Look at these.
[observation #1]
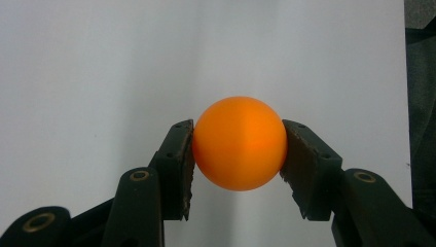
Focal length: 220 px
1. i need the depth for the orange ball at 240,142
7.3 centimeters
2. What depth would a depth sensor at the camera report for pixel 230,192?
18.3 centimeters
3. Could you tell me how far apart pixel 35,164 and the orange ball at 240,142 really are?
22.8 centimeters
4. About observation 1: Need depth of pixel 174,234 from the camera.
18.4 centimeters
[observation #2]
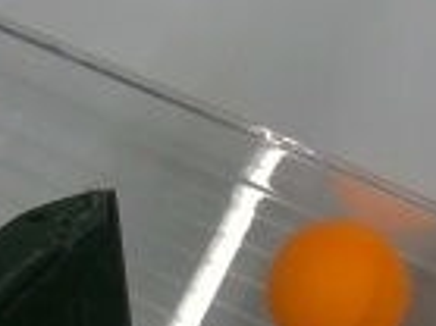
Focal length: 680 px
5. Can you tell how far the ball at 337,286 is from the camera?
18.1 centimeters
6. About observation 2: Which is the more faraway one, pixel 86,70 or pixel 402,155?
pixel 86,70
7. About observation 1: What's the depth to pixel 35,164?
20.9 centimeters
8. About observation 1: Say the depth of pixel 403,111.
17.3 centimeters
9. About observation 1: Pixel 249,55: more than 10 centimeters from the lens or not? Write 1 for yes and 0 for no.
1
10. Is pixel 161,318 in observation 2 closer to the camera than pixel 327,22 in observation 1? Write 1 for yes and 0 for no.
0
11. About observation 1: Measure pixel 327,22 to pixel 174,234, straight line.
22.1 centimeters
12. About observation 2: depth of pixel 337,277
18.1 centimeters
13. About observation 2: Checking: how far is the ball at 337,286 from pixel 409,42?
10.3 centimeters
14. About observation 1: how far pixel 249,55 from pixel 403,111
13.0 centimeters
